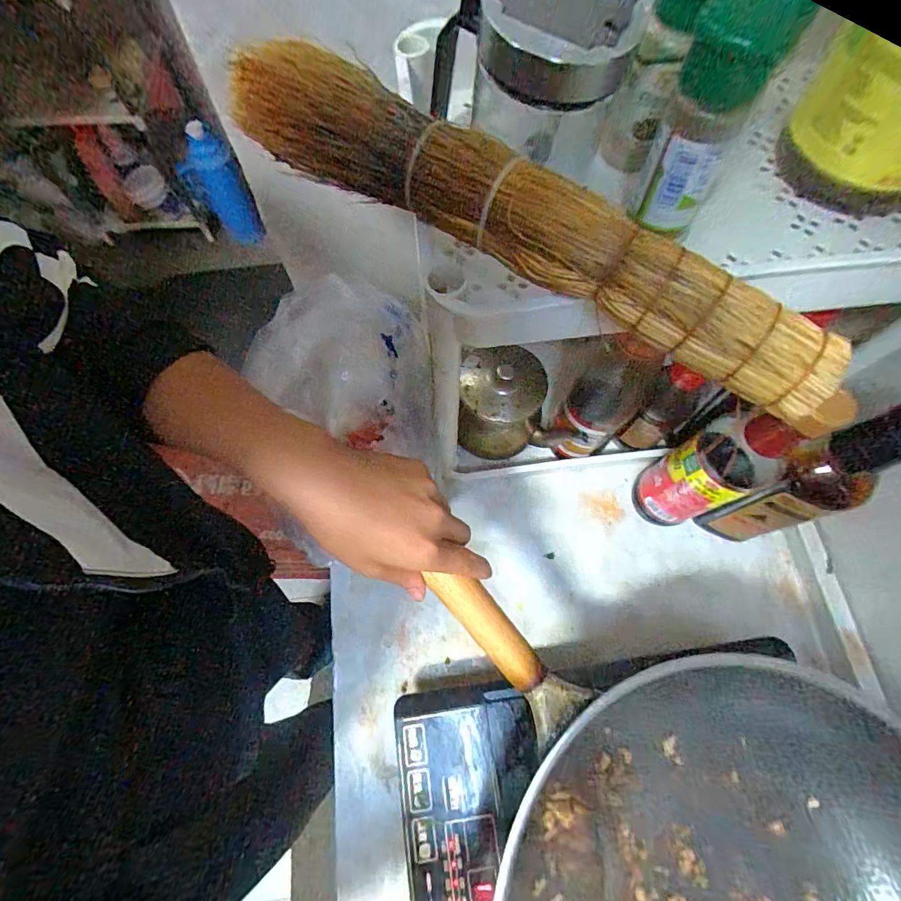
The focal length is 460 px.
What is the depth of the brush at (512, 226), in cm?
20.1
